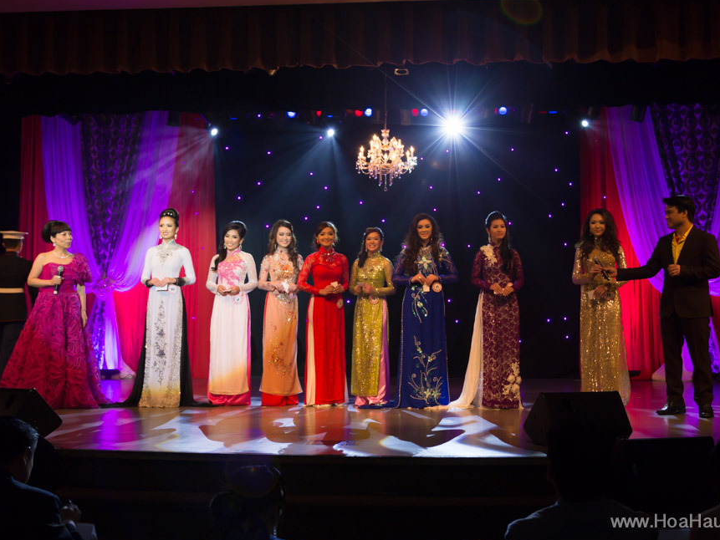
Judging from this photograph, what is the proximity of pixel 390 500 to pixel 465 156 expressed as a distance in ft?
18.4

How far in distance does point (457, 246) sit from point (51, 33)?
5075 millimetres

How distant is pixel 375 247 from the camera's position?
5.66m

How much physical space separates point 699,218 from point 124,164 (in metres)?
7.01

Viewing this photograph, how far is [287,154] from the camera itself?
8.30 metres

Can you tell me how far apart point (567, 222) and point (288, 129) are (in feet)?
12.4

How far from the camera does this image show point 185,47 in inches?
179

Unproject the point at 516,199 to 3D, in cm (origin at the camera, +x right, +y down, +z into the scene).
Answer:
(199, -90, 796)

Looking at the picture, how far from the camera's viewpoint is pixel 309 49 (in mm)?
4446

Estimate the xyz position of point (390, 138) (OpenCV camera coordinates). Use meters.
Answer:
(0.39, -1.70, 8.09)

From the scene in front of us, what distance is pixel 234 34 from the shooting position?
4.52m

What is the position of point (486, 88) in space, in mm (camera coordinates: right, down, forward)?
(1175, -1692, 5825)

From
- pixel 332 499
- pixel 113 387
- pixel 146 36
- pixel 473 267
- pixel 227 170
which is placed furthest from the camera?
pixel 227 170

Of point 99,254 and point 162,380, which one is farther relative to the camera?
point 99,254

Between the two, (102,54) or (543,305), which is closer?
(102,54)

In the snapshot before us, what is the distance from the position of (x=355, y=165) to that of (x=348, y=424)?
4371 mm

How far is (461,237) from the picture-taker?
7984 mm

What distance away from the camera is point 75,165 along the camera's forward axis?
8033 mm

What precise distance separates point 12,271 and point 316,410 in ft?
10.4

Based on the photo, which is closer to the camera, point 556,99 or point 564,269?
point 556,99

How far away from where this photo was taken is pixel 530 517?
161cm

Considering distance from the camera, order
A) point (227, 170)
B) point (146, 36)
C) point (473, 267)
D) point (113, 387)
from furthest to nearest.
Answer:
point (227, 170)
point (113, 387)
point (473, 267)
point (146, 36)

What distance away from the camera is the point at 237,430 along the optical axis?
4.36 m
